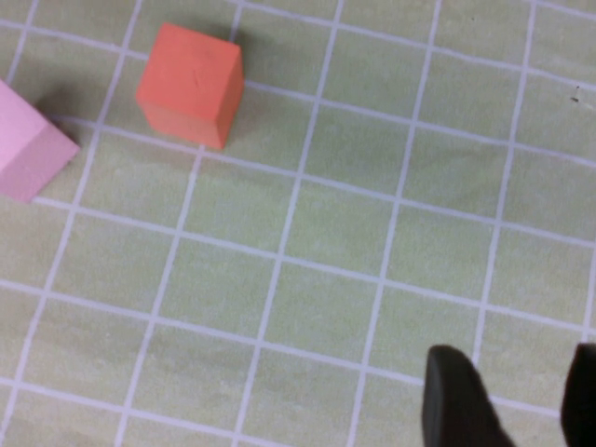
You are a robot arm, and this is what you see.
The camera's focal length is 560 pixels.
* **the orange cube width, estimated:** 5 cm
